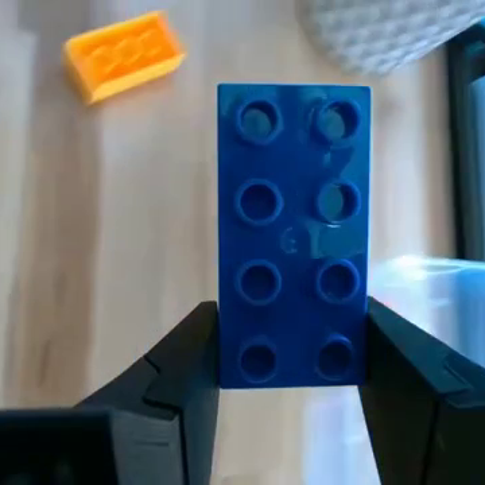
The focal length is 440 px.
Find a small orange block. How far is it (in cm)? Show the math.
Pixel: (127, 53)
Endpoints: (71, 74), (172, 35)
Apparent size = √((172 − 71)² + (74 − 35)²) = 108 px
Real size ≈ 7.0 cm
Depth = focal length × real size / apparent size = 440 × 7.0 / 108 = 28.5 cm
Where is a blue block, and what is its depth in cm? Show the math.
Pixel: (294, 128)
Endpoints: (294, 85), (294, 385)
Apparent size = 385 − 85 = 300 px
Real size ≈ 6.3 cm
Depth = focal length × real size / apparent size = 440 × 6.3 / 300 = 9.2 cm
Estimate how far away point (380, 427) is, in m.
0.082
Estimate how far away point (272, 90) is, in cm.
8.9
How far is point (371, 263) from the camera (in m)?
0.379
